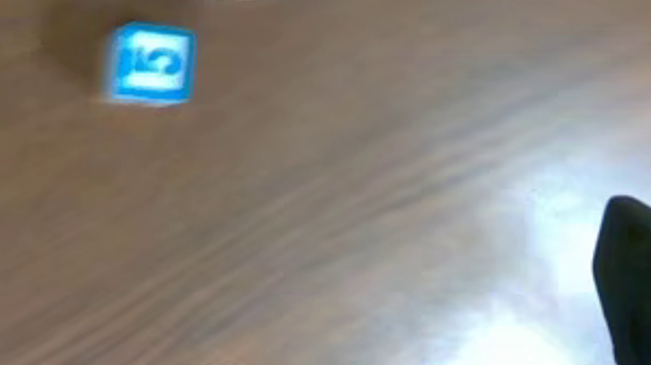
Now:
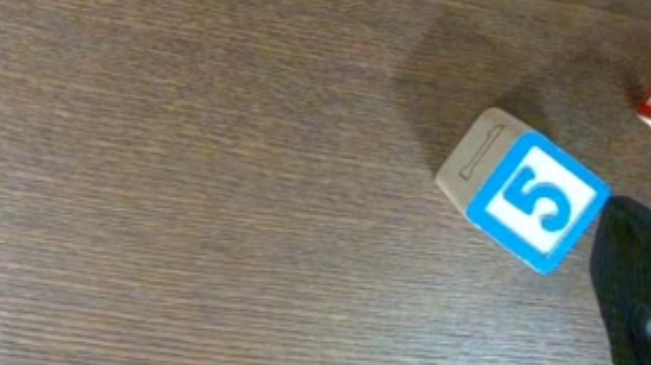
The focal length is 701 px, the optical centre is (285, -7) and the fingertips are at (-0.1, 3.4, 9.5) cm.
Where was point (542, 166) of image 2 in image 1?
[148, 40]
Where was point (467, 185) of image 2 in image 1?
[110, 80]
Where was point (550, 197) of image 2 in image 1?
[163, 54]
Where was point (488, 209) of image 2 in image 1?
[129, 81]
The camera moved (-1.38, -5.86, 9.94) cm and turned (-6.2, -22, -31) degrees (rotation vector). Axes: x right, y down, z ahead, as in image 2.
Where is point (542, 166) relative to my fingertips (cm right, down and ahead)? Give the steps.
Match in image 1: (148, 40)
Lens distortion: small
Without the rotation = (148, 40) rotated by (6.2, 22, 31) degrees = (423, -38)
Parallax in y = -38 - 166 = -204 px
Pixels from centre = -38 - (-7) = -31 px
Depth = (focal length * move down - pixels from centre * move ahead) / parallax = (701 * (-5.86) - (-31) * 9.94) / (-204) = (-4107.86 - (-308.14)) / (-204) = -3799.72 / (-204) = 18.6 cm
Right of the camera = (x - centre x) * depth / focal length = (542 - 285) * 18.6 / 701 = 6.8 cm
Down from the camera = (y - centre y) * depth / focal length = (166 - (-7)) * 18.6 / 701 = 4.6 cm
Offset = (right, down, depth) - fingertips = (6.8, 4.6, 18.6) - (-0.1, 3.4, 9.5) = (6.9, 1.2, 9.1) cm
Would the fingertips close on that exact spot? no
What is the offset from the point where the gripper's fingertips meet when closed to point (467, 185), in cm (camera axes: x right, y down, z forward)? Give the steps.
Match in image 1: (110, 80)
Lens distortion: small
Without the rotation = (110, 80) rotated by (6.2, 22, 31) degrees = (372, -24)
Parallax in y = -24 - 185 = -209 px
Pixels from centre = -24 - (-7) = -17 px
Depth = (focal length * move down - pixels from centre * move ahead) / parallax = (701 * (-5.86) - (-17) * 9.94) / (-209) = (-4107.86 - (-168.98)) / (-209) = -3938.88 / (-209) = 18.8 cm
Right of the camera = (x - centre x) * depth / focal length = (467 - 285) * 18.8 / 701 = 4.9 cm
Down from the camera = (y - centre y) * depth / focal length = (185 - (-7)) * 18.8 / 701 = 5.1 cm
Offset = (right, down, depth) - fingertips = (4.9, 5.1, 18.8) - (-0.1, 3.4, 9.5) = (5.0, 1.7, 9.3) cm
Would the fingertips close on that exact spot? no
